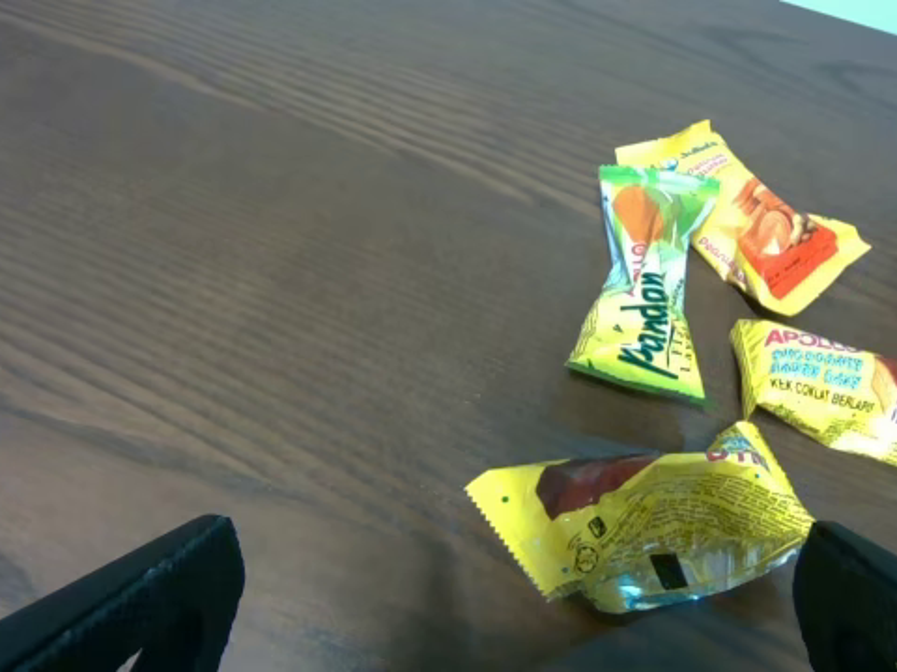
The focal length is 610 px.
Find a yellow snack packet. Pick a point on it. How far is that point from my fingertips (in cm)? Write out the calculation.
Where the fingertips would meet: at (508, 550), depth: about 9.5 cm
Yellow snack packet: at (645, 531), depth: about 18.1 cm
Ahead = object depth - fingertip depth = 18.1 - 9.5 = 8.6 cm
Right of the fingertips: about 4.0 cm
Down from the fingertips: about 2.5 cm
Total distance = sqrt(ahead^2 + right^2 + down^2) = sqrt(8.6^2 + 4.0^2 + 2.5^2) = 9.8 cm
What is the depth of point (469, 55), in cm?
39.2
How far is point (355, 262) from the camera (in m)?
0.273
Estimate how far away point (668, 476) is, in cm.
18.5
